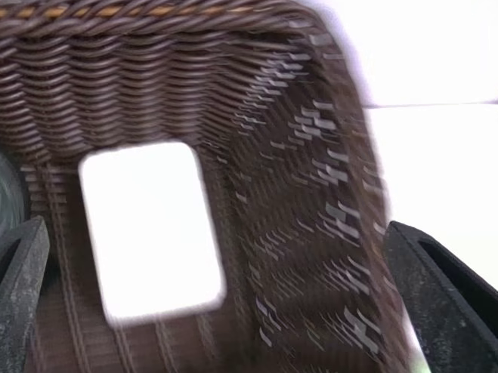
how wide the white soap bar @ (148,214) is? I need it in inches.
2.8 in

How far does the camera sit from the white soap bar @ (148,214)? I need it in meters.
0.283 m

